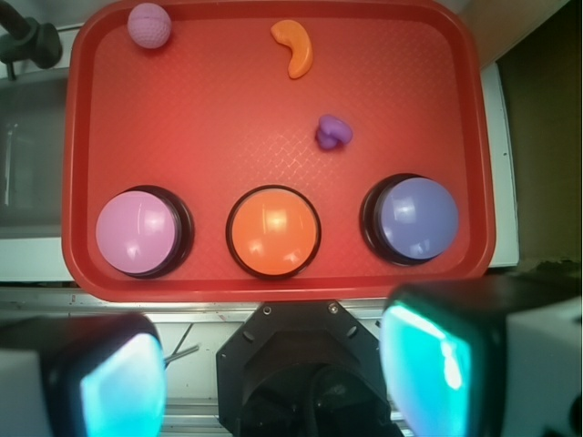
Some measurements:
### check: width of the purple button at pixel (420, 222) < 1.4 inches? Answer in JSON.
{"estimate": false}

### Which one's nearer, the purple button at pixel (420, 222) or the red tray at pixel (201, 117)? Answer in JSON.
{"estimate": "purple button"}

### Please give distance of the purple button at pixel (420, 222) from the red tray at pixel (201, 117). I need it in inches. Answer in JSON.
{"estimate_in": 9}

